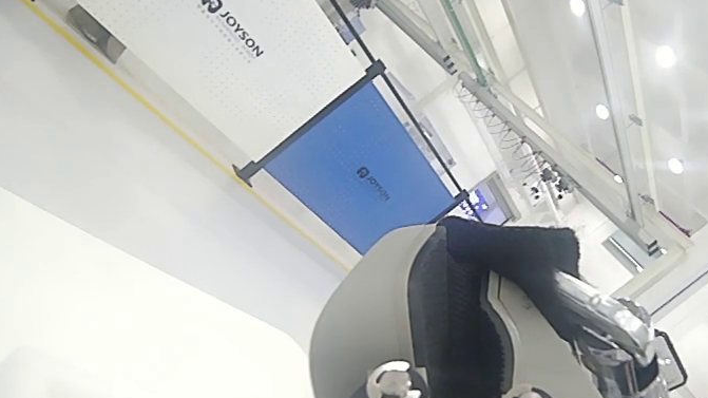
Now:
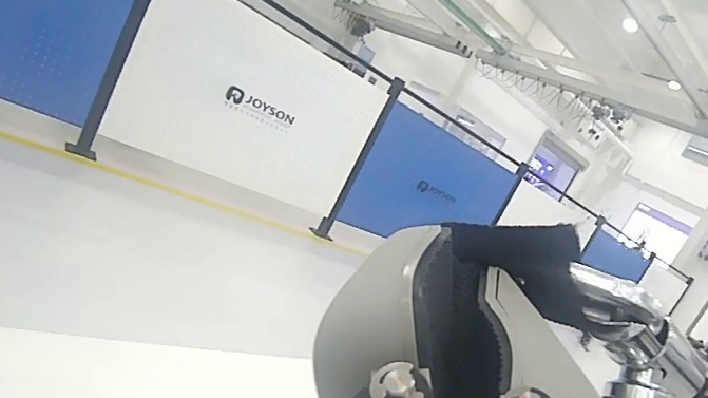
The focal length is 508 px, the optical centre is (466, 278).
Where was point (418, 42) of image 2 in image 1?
[410, 39]
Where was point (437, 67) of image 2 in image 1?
[418, 69]
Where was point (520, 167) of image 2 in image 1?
[461, 193]
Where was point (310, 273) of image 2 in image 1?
[219, 212]
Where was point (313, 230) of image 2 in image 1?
[236, 170]
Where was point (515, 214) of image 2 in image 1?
hidden
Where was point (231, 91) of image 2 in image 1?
out of view
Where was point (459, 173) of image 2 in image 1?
[402, 175]
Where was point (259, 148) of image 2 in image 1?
[213, 65]
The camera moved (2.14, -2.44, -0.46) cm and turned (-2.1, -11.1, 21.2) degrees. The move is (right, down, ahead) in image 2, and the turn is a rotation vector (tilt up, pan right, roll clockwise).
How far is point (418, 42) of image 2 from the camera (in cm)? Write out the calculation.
Same point in image 1: (410, 39)
Lens distortion: small
Corrected for the turn = (410, 39) rotated by (2.1, 11.1, -21.2) degrees = (420, 40)
Disparity in x = 420 - 418 = 2 px, too small to triangulate
Estimated depth ≈ 638.4 cm
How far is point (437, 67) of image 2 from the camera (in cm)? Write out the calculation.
Same point in image 1: (418, 69)
Lens distortion: small
Corrected for the turn = (418, 69) rotated by (2.1, 11.1, -21.2) degrees = (438, 64)
Disparity in y = 64 - 67 = -3 px, too small to triangulate
Estimated depth ≈ 637.7 cm
